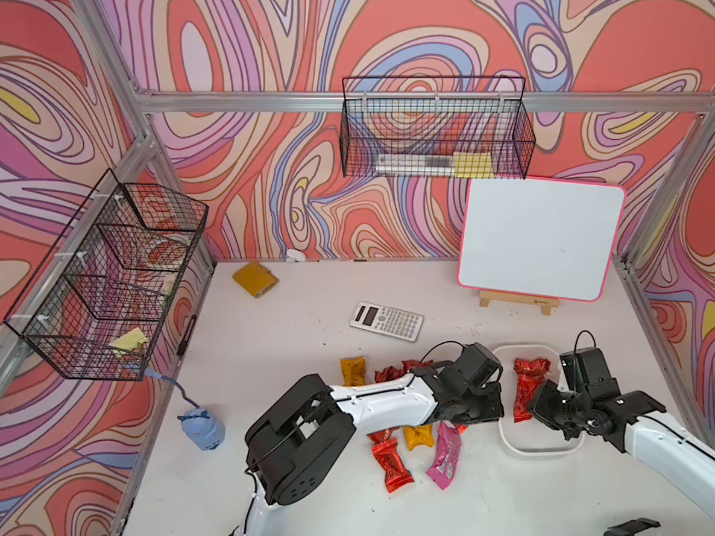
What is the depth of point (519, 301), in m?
1.073
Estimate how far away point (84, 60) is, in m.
0.785
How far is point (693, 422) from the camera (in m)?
0.951
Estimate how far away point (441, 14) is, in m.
0.820
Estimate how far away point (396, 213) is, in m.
1.159
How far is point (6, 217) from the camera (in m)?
0.627
